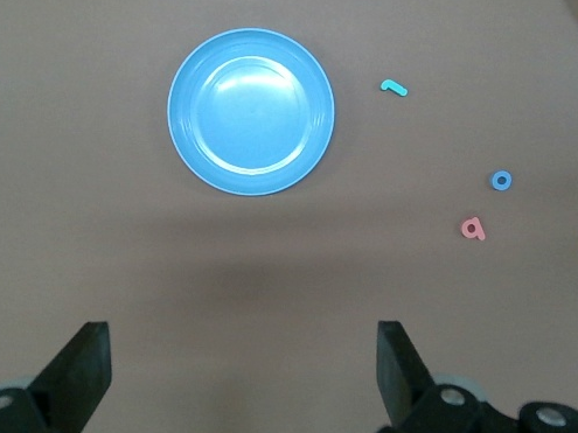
How far in the gripper's pointing direction does the blue plate at [250, 97] lie beyond the fingertips? Report lengths in inches. Number only.
=> 15.6
Looking through the wrist camera, do I go up or down to face the blue plate at [250, 97] head-on?
=> up
